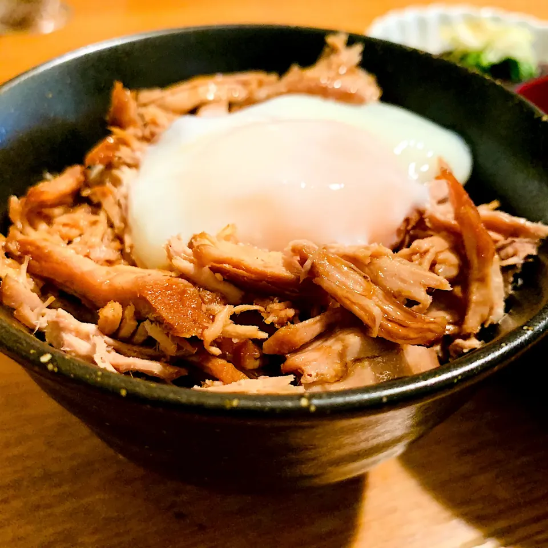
How long is it, the glossy meat piece at <115, 285>? (in centimeters) 4.1 cm
Longest side of the soft-boiled egg at <288, 174> — how long? (in centimeters) 7.3 cm
